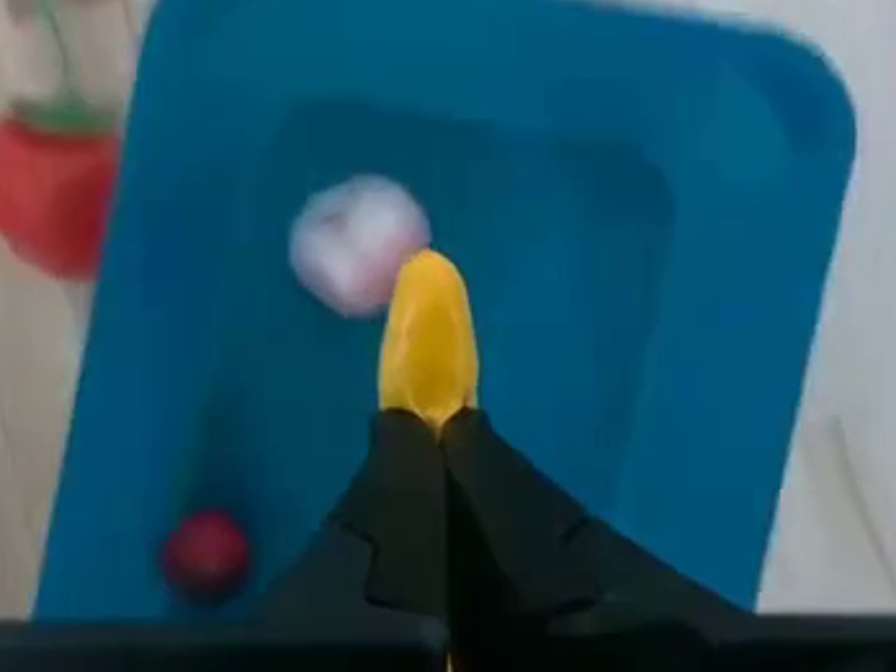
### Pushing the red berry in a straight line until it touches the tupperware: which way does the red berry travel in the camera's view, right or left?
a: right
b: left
a

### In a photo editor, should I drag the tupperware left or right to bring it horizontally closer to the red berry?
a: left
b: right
a

